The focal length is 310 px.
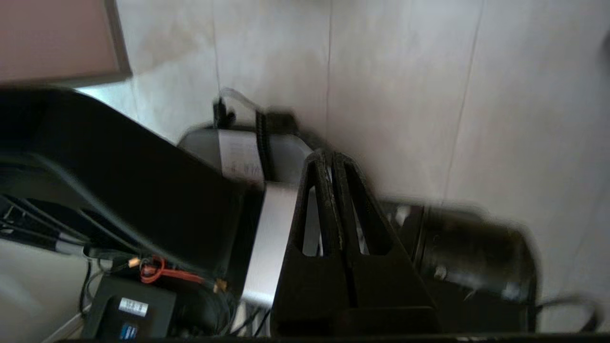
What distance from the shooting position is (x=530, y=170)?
2.171 feet

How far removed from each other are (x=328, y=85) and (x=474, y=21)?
12.91 inches

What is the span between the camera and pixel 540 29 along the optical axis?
57.2 centimetres

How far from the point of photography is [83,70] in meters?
0.80

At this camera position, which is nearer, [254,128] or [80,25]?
[254,128]

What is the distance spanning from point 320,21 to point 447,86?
317 millimetres

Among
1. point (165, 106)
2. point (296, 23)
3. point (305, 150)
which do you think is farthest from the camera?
point (165, 106)

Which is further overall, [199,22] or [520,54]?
[199,22]

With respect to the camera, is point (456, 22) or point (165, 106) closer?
point (456, 22)

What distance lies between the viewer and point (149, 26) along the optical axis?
83.5 cm

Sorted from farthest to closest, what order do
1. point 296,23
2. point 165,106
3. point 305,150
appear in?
1. point 165,106
2. point 296,23
3. point 305,150

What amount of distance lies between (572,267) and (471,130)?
0.40 metres

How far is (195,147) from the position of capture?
63.9cm

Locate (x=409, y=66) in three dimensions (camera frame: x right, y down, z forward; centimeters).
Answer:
(22.6, -23.4, 67.1)

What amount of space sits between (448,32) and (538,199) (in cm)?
42.0

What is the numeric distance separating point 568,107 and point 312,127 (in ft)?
1.79

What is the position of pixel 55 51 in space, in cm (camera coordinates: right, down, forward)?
(-60.6, -29.1, 72.9)

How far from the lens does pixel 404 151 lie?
74.1 centimetres

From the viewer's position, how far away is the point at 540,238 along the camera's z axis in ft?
2.29

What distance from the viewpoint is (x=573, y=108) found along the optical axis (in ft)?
1.97

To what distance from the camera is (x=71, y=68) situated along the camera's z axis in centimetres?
76.8

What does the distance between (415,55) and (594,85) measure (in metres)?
0.34

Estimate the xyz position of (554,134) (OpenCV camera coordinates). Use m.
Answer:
(0.513, -0.079, 0.625)
